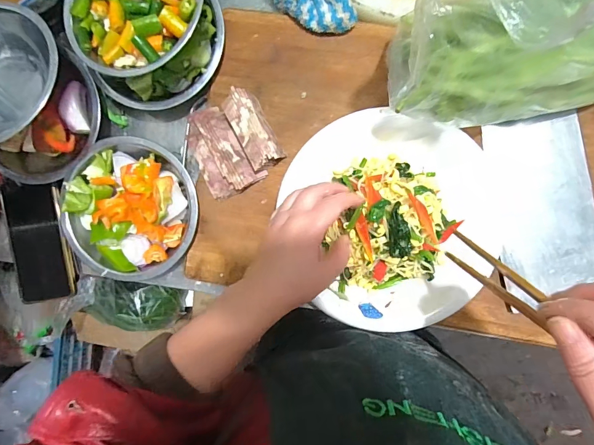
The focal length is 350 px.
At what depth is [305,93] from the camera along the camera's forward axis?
1.377ft

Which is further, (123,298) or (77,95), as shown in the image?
(123,298)

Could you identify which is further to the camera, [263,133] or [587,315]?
[263,133]

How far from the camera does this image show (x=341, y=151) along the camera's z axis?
1.300 ft

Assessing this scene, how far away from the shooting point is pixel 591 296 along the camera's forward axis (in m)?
0.195

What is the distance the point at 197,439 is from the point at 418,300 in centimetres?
25.6

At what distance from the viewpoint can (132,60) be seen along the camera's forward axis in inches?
14.56

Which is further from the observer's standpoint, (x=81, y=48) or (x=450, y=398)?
(x=81, y=48)

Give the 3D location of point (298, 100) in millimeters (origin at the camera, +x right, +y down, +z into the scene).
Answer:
(2, -146, 422)

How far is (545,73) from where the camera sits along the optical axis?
0.288 m

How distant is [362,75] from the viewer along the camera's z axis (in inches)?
16.26

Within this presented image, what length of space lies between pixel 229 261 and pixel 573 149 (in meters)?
0.415

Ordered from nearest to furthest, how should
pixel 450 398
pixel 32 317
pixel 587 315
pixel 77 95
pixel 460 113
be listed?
pixel 587 315 → pixel 450 398 → pixel 460 113 → pixel 77 95 → pixel 32 317

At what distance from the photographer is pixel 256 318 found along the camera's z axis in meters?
0.294

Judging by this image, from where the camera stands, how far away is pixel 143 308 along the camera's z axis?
34.04 inches

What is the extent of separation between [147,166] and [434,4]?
12.94 inches

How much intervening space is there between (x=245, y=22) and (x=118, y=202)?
259mm

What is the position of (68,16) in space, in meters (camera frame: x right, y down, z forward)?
(-0.240, -0.216, 0.371)

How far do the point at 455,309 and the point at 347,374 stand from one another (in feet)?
0.545

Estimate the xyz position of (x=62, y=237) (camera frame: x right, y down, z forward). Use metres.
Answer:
(-0.303, 0.020, 0.456)

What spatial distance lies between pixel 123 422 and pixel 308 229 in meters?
0.187

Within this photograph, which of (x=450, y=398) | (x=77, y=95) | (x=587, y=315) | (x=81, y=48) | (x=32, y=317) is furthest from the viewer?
(x=32, y=317)

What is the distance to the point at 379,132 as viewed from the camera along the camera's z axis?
1.261 ft
